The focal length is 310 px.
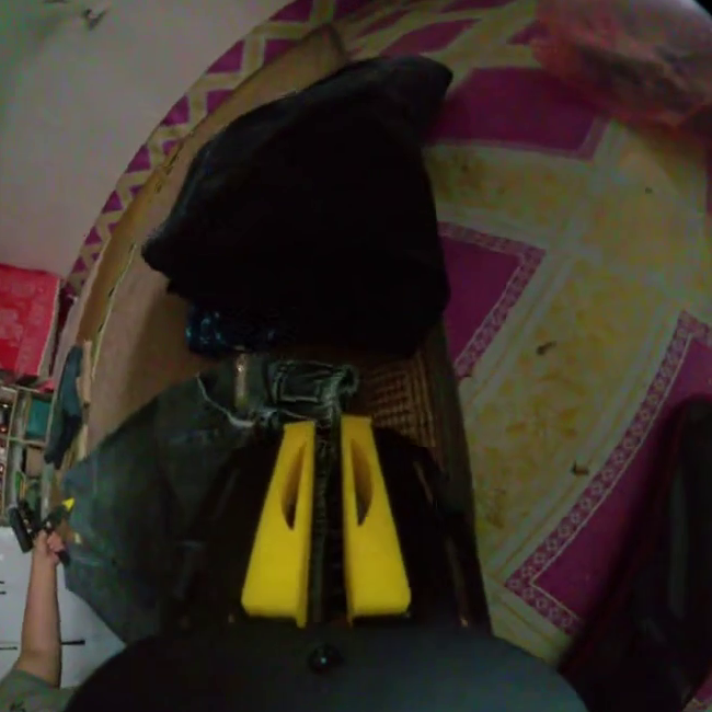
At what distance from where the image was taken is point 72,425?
84.7 centimetres

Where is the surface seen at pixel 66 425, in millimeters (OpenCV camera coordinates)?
(-1108, 206, 852)

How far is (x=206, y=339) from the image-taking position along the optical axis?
418mm

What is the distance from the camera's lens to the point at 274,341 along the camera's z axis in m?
0.356

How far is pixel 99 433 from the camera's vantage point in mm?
752

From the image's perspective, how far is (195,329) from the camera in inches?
16.89

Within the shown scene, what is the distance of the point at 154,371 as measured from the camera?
1.923 feet

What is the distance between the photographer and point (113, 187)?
6.120 ft

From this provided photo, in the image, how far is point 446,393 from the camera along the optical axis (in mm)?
250

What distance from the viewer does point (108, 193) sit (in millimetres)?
1887
